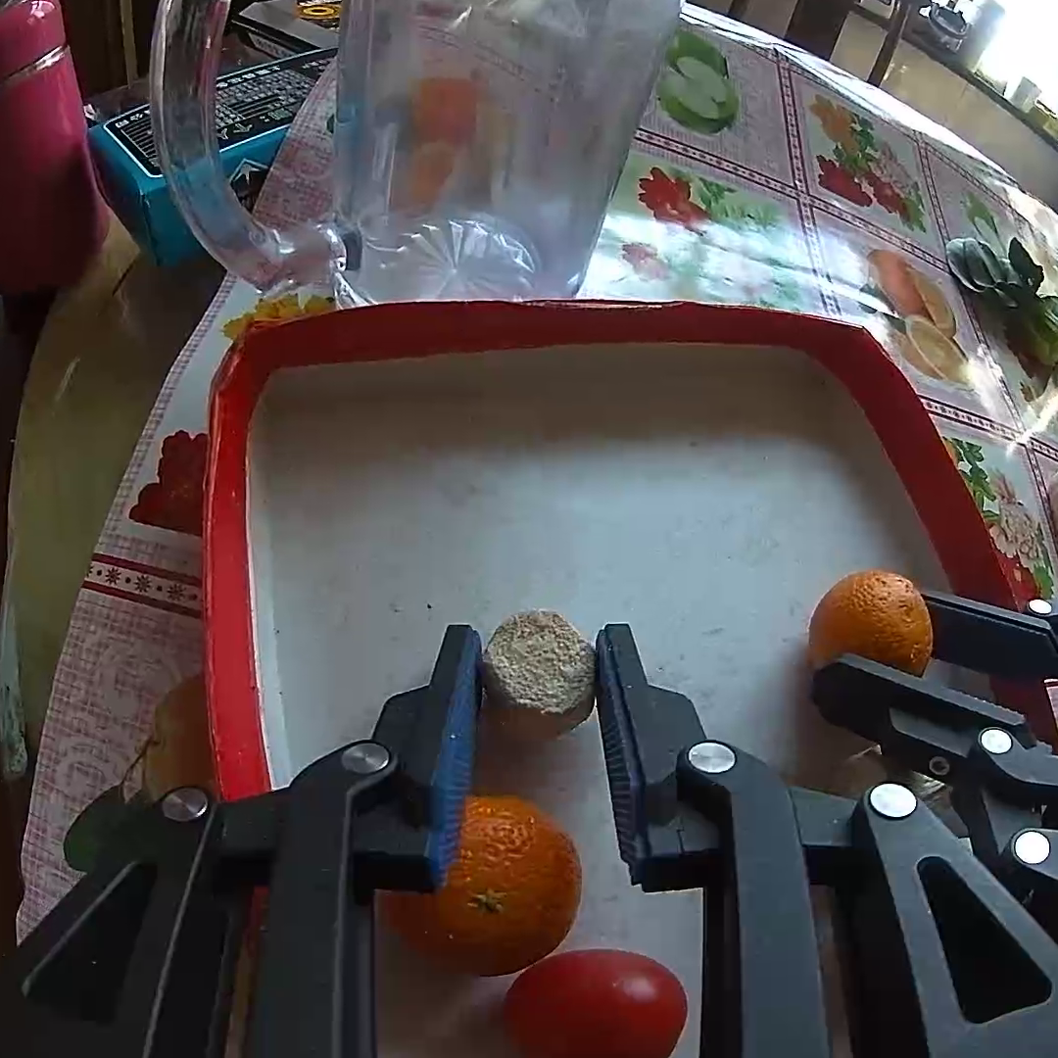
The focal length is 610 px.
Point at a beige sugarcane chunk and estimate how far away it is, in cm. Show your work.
Pixel: (539, 666)
Edges: (538, 610), (538, 739)
Span in pixels = 739 − 610 = 129 px
Real span ≈ 2.6 cm
Distance = focal length × real span / span in pixels = 610 × 2.6 / 129 = 12.3 cm
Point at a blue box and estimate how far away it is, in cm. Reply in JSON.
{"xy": [213, 138], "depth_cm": 9.4}
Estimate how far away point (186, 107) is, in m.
0.083
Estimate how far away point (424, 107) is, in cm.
11.0
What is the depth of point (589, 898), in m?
0.108
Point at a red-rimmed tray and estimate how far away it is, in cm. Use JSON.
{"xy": [229, 472], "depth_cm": 11.8}
